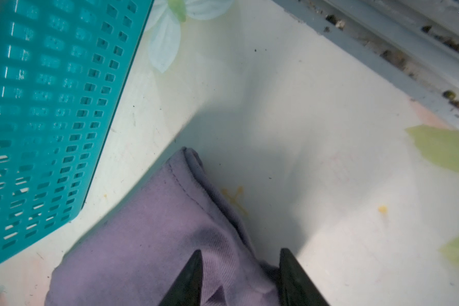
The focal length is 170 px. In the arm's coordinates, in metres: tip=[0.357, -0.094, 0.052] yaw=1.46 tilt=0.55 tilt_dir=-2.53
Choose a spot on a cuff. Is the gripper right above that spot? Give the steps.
Cuff: pixel (162, 224)
Where the gripper would land: (256, 223)
Gap right in the image ~ -0.071 m
Gap up in the image ~ -0.004 m
Image right, in the arm's axes = (cos(yaw), sin(yaw)) = (cos(1.46), sin(1.46)) = (0.111, 0.994)
Image up, in the arm's axes = (-sin(yaw), cos(yaw)) = (-0.994, 0.111)
Move = gap right * image right + gap up * image up = -0.071 * (0.111, 0.994) + (-0.004) * (-0.994, 0.111) = (-0.004, -0.071) m
New position = tip + move = (0.357, -0.094) + (-0.004, -0.071) = (0.353, -0.165) m
Length of the move = sqrt((-0.004)**2 + (-0.071)**2) = 0.071 m
Lined up (within 0.02 m)? 0.071 >= 0.02, so no
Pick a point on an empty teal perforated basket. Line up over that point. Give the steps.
Empty teal perforated basket: pixel (41, 104)
Where the gripper would land: (256, 223)
Gap right in the image ~ -0.128 m
Gap up in the image ~ 0.080 m
Image right, in the arm's axes = (cos(yaw), sin(yaw)) = (cos(1.46), sin(1.46)) = (0.111, 0.994)
Image up, in the arm's axes = (-sin(yaw), cos(yaw)) = (-0.994, 0.111)
Move = gap right * image right + gap up * image up = -0.128 * (0.111, 0.994) + 0.080 * (-0.994, 0.111) = (-0.094, -0.118) m
New position = tip + move = (0.357, -0.094) + (-0.094, -0.118) = (0.263, -0.212) m
Length of the move = sqrt((-0.094)**2 + (-0.118)**2) = 0.151 m
Lined up to begin with (within 0.02 m)? 0.151 >= 0.02, so no
